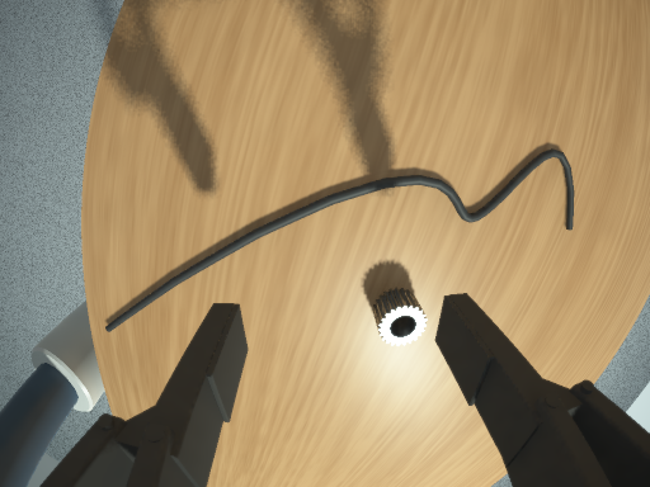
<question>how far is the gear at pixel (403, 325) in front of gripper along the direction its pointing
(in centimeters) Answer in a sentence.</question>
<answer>For the fingertips to be even with the gear at pixel (403, 325), the arm must advance 4.9 cm.</answer>
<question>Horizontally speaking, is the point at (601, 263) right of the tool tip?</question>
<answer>yes</answer>
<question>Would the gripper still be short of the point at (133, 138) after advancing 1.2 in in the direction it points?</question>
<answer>yes</answer>
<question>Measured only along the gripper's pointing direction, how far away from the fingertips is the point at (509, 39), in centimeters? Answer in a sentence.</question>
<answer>The axial distance from the jaws to the point at (509, 39) is 5.9 cm.</answer>
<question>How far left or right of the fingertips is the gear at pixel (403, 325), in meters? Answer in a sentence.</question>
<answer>The left/right displacement of the gear at pixel (403, 325) relative to the tool tip is 0.042 m to the right.</answer>
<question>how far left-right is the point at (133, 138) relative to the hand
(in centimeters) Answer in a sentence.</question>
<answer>The left/right gap between the gripper fingers and the point at (133, 138) measures 11.8 cm to the left.</answer>
